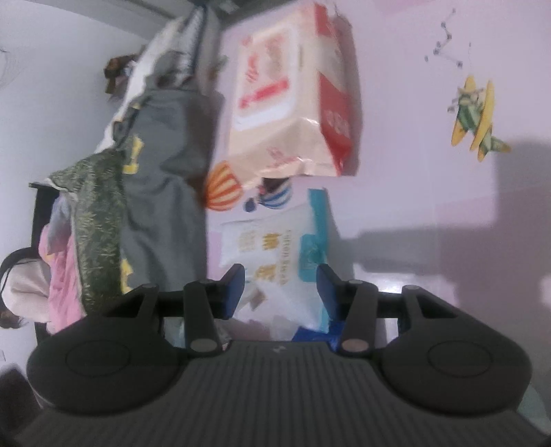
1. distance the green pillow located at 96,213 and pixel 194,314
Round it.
51 cm
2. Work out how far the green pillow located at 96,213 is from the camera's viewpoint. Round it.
44 cm
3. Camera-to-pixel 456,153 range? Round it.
15 cm
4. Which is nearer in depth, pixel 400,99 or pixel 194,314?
pixel 194,314
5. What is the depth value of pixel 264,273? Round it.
21 cm
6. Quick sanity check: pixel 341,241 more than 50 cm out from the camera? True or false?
false
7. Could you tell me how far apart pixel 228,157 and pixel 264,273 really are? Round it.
11 cm
